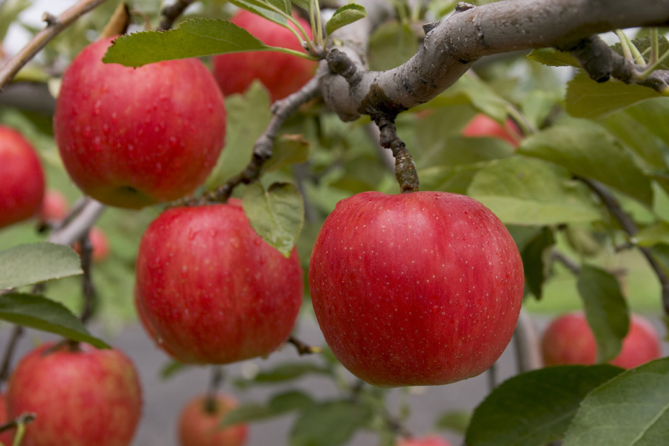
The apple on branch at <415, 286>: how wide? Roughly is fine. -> 8 centimetres
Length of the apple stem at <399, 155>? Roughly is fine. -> 3 centimetres
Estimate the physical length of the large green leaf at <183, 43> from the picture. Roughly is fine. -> 7 centimetres
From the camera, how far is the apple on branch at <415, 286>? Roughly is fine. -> 32 centimetres
